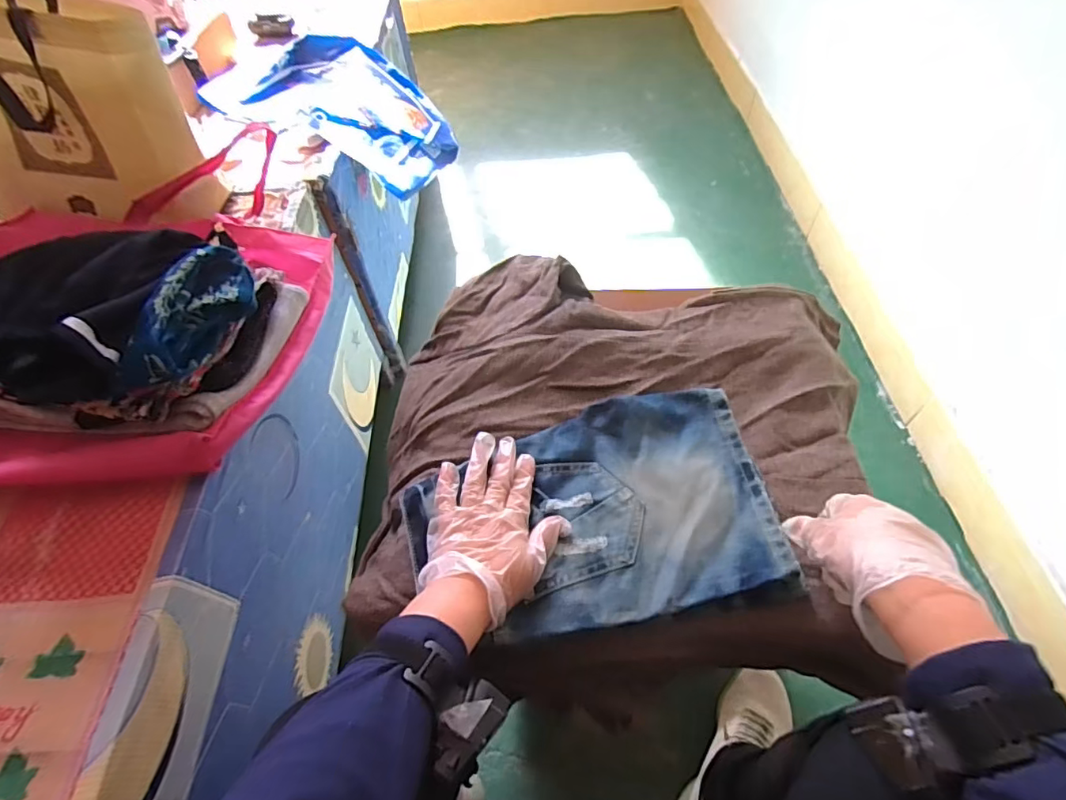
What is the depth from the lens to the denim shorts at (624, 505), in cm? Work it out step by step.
Opposite edges: (409, 551), (768, 493)
Actual span across the line of sight ≈ 37.2 cm
Span in the image = √((768 - 409)² + (551 - 493)²) = 364 px
Focal length ≈ 540 px
Depth = focal length · actual span / span in the image = 540 · 37.2 / 364 = 55.2 cm
